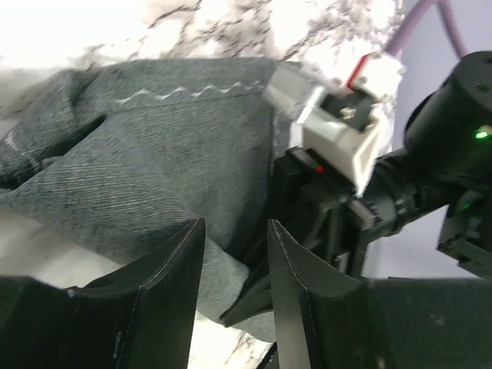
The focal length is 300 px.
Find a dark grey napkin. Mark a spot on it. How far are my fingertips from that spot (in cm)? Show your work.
Where the fingertips would meet: at (235, 226), depth ≈ 14.9 cm
Dark grey napkin: at (134, 149), depth ≈ 13.5 cm
Forward = object depth − fingertip depth = 13.5 − 14.9 = -1.4 cm
Right of the fingertips ≈ -4.5 cm
Down from the fingertips ≈ -3.6 cm
Distance = √(forward² + right² + down²) = √((-1.4)² + (-4.5)² + (-3.6)²) = 5.9 cm
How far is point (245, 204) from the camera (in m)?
0.234
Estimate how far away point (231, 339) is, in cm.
27.7
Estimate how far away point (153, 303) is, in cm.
6.8
